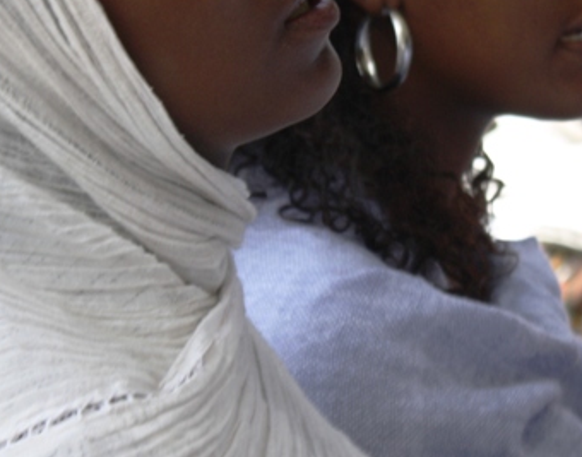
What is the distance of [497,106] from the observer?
191cm

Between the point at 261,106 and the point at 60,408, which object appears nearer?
the point at 60,408

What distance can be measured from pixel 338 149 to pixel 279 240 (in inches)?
7.3

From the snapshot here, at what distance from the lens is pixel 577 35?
6.21 ft

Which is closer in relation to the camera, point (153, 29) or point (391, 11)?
point (153, 29)

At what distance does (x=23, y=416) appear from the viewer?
1.12 m

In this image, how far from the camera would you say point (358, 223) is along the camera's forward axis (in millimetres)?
1812

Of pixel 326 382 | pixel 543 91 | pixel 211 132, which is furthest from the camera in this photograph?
pixel 543 91

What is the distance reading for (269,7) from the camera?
1.35m

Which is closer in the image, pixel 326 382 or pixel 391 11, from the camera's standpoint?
pixel 326 382

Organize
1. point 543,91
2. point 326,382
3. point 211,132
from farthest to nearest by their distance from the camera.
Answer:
point 543,91, point 326,382, point 211,132

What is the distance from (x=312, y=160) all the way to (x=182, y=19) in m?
0.60

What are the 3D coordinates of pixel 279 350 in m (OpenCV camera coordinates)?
(-0.01, 0.14, 1.63)

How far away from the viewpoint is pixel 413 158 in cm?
189

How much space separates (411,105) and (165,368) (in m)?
0.78

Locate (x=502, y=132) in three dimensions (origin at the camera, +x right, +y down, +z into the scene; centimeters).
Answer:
(94, -43, 622)

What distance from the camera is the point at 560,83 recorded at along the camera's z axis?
188 cm

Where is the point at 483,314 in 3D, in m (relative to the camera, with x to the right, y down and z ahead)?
(0.24, 0.10, 1.72)

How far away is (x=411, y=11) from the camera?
1876 millimetres

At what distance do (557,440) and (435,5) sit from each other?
1.93ft

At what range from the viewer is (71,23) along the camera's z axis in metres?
1.23

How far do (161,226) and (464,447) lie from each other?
51cm

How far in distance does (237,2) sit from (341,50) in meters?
0.64
